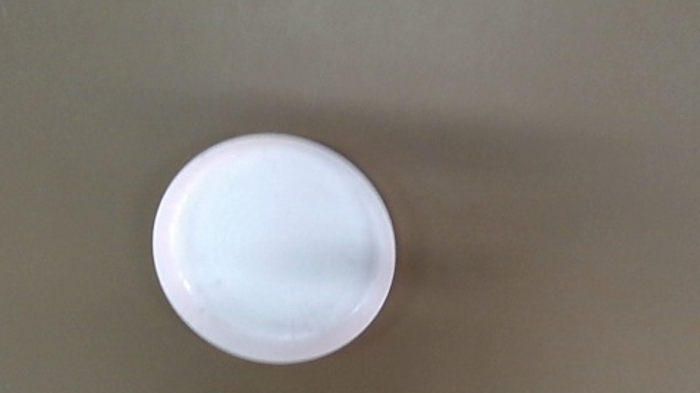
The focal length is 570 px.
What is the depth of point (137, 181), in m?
0.434
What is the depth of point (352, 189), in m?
0.436
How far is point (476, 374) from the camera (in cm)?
49.7
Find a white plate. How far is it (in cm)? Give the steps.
Position in the image: (275, 235)
Endpoints: (159, 210), (389, 286)
Apparent size = √((389 − 159)² + (286 − 210)²) = 242 px
Physical size ≈ 18.4 cm
Depth = focal length × physical size / apparent size = 570 × 18.4 / 242 = 43.3 cm
